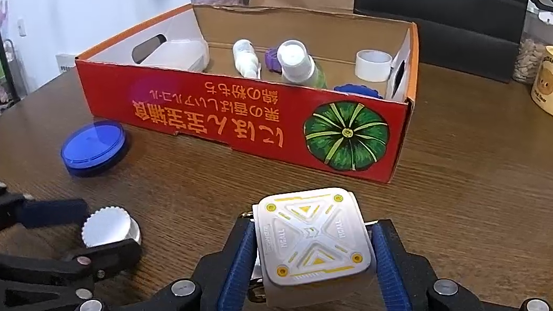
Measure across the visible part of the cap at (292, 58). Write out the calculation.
Actual size ≈ 2.7 cm
Endpoints: (282, 43), (306, 80)
Size in the image = √((306 − 282)² + (80 − 43)²) = 44 px
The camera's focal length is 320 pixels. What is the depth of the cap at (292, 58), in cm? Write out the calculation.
Distance from the camera = focal length × actual size ÷ size in the image = 320 × 2.7 ÷ 44 = 19.6 cm
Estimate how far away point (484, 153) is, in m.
0.274
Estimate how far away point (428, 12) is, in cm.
41.5
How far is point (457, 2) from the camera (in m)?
0.393
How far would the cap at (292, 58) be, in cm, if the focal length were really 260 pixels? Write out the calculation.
Distance from the camera = focal length × actual size ÷ size in the image = 260 × 2.7 ÷ 44 = 16.0 cm
